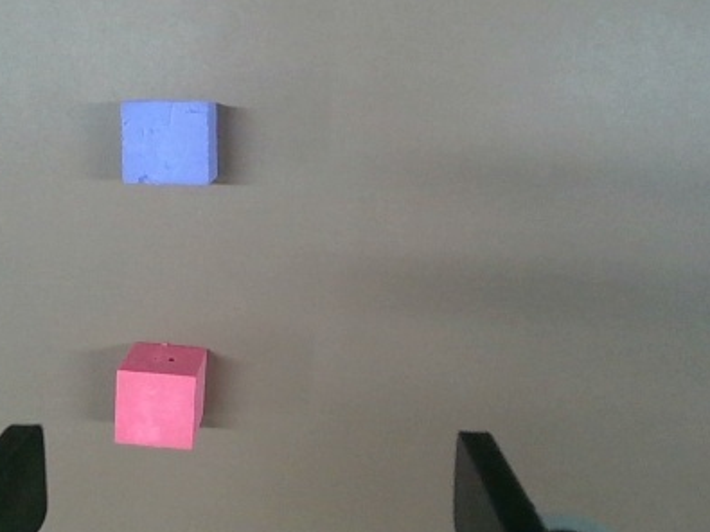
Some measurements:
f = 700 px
lateral gap from the jaws to the pinkish-red block at (159, 405) ... 93mm to the left
remaining end effector advance to the pinkish-red block at (159, 405) ... 350mm
